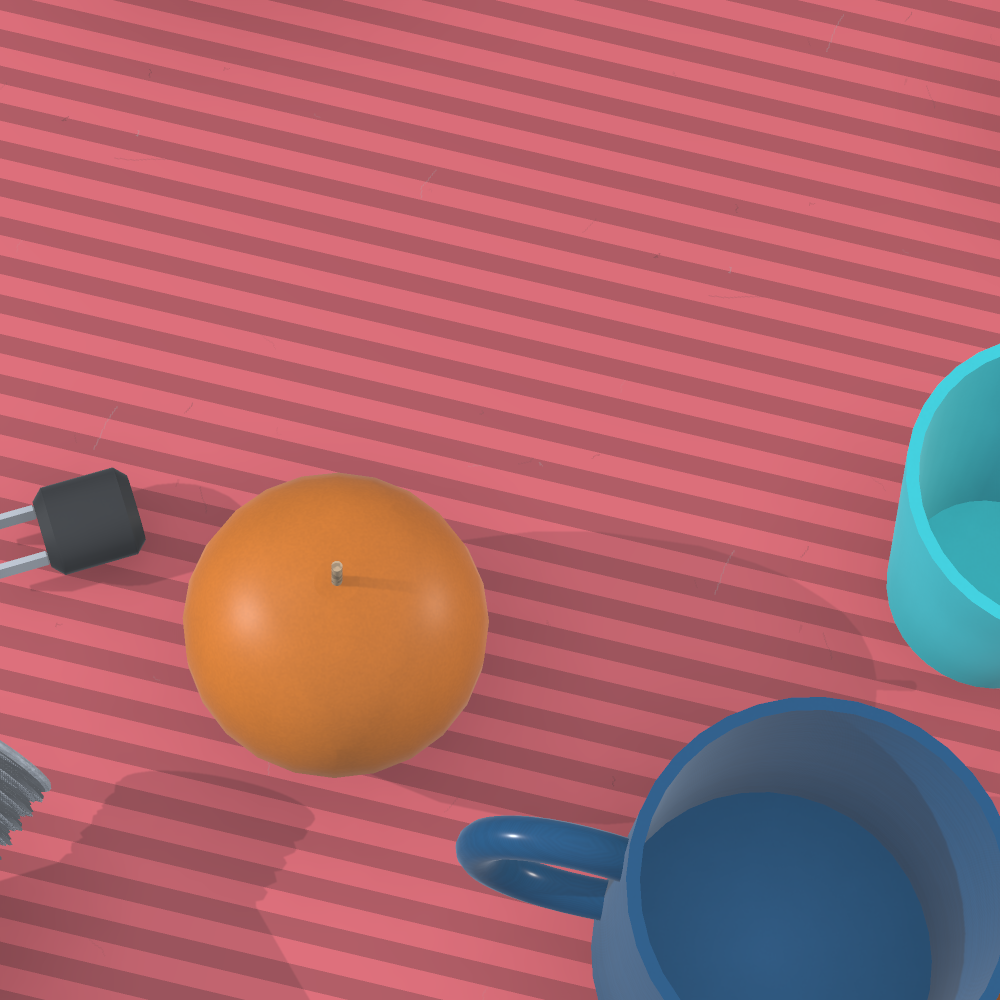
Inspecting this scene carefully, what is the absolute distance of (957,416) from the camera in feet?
2.033

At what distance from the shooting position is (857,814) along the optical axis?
63.2 centimetres

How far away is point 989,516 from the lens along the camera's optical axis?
2.193 feet

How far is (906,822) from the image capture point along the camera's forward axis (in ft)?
2.007

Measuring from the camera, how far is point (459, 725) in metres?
0.644

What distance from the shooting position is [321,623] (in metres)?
0.583

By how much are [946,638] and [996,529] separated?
0.179 ft

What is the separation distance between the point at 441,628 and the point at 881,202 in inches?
7.70

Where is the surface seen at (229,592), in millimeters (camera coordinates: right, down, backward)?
(-62, 21, -590)

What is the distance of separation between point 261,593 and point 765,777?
5.22 inches

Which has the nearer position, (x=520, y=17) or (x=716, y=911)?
(x=716, y=911)

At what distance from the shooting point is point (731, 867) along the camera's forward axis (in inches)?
24.88

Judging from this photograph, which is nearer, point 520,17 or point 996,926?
point 996,926

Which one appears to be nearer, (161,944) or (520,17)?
(161,944)

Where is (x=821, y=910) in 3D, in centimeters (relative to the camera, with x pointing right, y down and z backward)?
(7.8, 10.0, -63.0)

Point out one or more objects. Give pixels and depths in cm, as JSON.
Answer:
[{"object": "mug", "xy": [778, 866], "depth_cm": 63.3}]

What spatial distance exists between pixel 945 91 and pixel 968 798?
23.3 centimetres

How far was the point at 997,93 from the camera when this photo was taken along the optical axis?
0.717 meters
